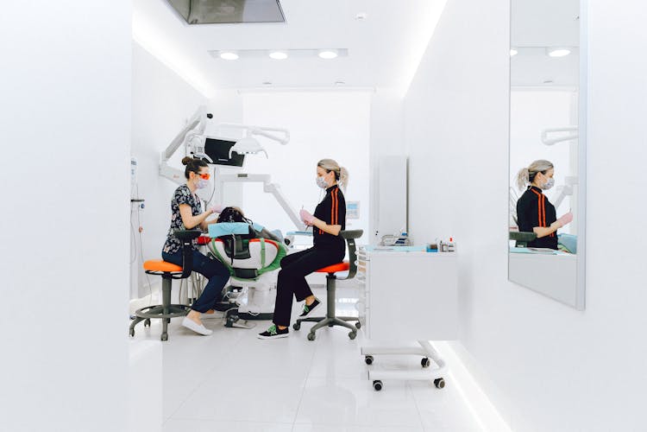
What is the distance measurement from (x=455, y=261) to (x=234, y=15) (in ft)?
9.50

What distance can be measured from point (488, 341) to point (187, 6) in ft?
11.7

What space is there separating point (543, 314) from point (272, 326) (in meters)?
2.47

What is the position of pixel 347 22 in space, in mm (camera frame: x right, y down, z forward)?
(220, -1794, 4004)

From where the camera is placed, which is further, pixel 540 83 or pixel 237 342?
pixel 237 342

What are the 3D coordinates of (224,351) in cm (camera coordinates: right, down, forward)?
(-75, 102, 327)

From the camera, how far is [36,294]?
80 cm

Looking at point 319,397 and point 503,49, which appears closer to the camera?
point 503,49

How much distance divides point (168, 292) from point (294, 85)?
3.59 m

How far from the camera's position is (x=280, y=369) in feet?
9.51

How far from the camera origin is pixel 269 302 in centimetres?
479

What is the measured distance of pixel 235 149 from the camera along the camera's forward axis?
4.50m

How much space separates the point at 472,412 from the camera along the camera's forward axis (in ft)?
7.50

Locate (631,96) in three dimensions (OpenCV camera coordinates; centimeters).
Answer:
(78, -30, 110)

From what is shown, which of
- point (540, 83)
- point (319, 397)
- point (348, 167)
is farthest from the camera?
point (348, 167)

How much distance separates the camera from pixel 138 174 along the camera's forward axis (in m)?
4.28

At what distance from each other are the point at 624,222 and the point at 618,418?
0.51m

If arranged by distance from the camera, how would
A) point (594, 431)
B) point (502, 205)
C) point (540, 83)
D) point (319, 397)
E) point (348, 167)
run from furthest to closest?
point (348, 167) → point (319, 397) → point (502, 205) → point (540, 83) → point (594, 431)

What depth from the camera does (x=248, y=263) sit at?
12.5 ft

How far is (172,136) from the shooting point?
5.11 meters

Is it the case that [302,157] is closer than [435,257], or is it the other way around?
[435,257]

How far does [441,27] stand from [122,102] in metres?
3.12

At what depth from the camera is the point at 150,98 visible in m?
4.56
